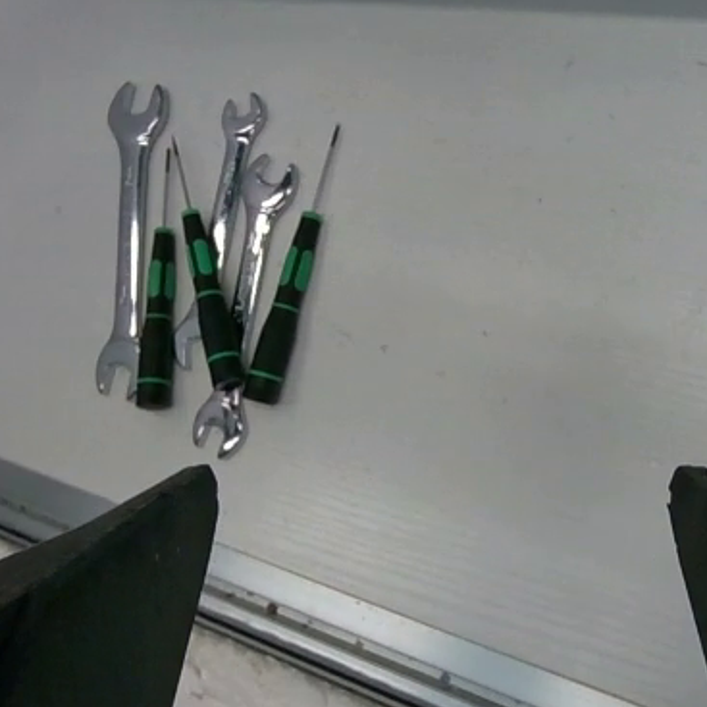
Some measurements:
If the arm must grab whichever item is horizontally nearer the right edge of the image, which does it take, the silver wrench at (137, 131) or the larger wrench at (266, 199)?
the larger wrench

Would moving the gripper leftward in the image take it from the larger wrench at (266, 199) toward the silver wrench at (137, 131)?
yes

